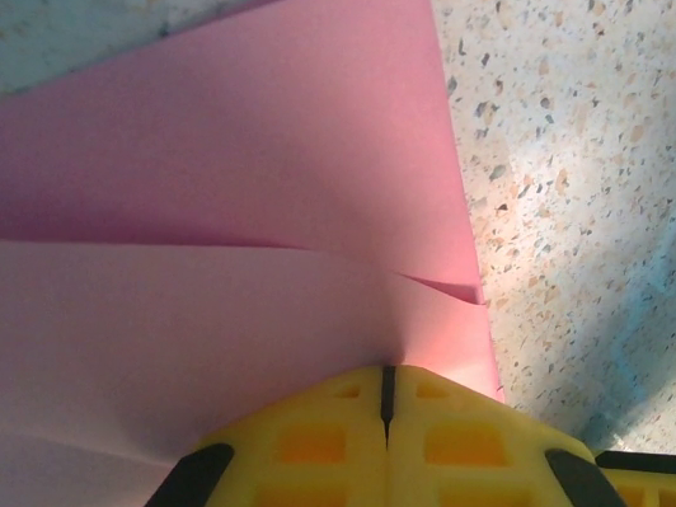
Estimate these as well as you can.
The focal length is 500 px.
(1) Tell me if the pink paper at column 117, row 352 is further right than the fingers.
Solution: nope
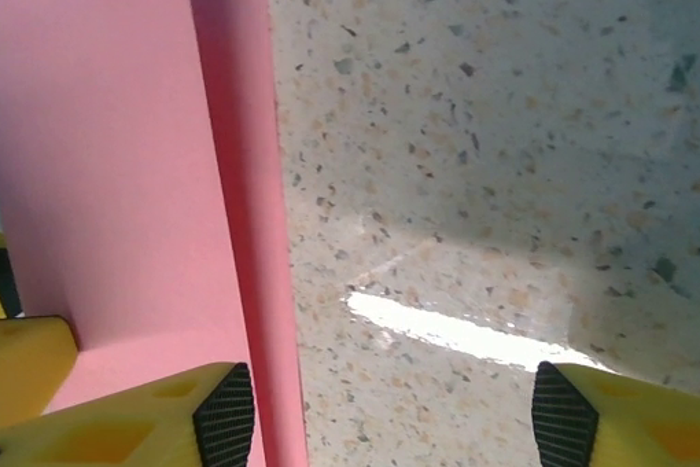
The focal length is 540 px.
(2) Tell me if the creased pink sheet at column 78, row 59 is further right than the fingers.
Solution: nope
